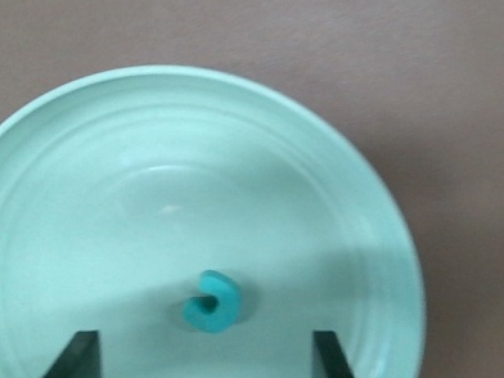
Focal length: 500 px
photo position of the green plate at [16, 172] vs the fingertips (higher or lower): higher
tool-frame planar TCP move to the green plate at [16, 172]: 7.9 centimetres left, 5.5 centimetres up
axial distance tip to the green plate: 4.2 centimetres
